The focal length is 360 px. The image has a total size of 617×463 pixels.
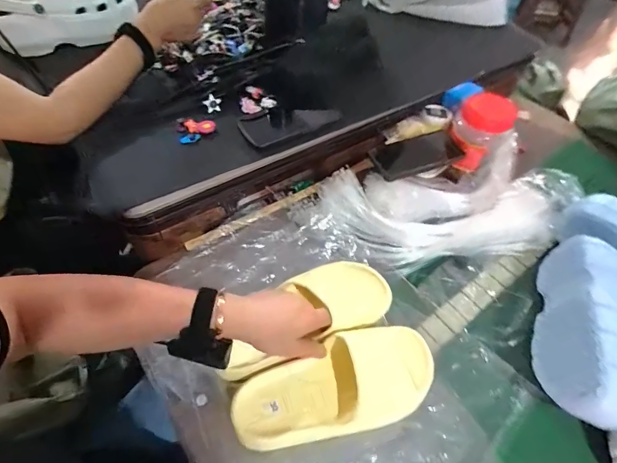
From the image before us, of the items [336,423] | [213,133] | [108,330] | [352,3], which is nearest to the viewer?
[108,330]

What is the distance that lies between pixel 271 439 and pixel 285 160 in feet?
1.276

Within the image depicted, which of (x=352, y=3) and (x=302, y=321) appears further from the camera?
(x=352, y=3)

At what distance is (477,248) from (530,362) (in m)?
0.177

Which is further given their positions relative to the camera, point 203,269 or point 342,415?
point 203,269

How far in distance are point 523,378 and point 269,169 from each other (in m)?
0.460

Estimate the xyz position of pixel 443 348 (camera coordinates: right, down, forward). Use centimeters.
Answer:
(18.0, 15.7, 49.0)

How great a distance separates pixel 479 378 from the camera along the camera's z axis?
0.463m

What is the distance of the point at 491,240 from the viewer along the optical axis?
1.941 feet

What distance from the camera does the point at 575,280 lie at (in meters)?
0.487

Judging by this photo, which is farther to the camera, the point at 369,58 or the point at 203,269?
the point at 369,58

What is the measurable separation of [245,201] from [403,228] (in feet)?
0.868

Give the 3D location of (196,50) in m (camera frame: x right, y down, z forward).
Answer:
(-0.206, -0.333, 0.660)

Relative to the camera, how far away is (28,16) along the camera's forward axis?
0.600 meters

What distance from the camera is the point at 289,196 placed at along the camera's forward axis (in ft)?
2.119

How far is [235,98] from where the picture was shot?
61.8 cm

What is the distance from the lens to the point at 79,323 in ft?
1.134

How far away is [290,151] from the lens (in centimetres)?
57.7

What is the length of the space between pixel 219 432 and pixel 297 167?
0.400 meters

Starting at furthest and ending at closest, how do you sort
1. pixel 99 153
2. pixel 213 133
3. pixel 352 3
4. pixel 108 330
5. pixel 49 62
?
pixel 352 3, pixel 49 62, pixel 213 133, pixel 99 153, pixel 108 330

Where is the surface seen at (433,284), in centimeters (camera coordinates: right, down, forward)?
(18.7, 8.0, 54.8)

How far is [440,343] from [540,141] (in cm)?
56.0

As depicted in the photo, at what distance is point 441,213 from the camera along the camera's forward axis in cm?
63.4
